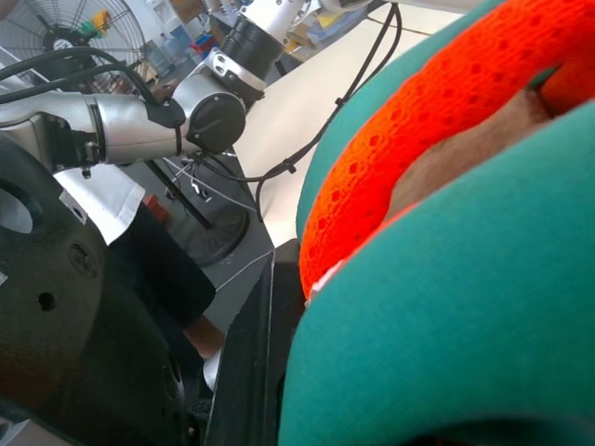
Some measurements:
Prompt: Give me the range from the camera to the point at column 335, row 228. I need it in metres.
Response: Maybe 0.063 metres.

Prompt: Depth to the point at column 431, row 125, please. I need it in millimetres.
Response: I'd say 59 millimetres.

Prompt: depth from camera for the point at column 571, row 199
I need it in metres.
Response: 0.046 metres from the camera.

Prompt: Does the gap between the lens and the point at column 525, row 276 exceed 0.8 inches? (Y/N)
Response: Y

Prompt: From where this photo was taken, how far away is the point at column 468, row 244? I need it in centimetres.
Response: I'd say 4.9 centimetres.

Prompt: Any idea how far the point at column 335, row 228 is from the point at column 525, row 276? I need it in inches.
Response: About 1.1 inches.

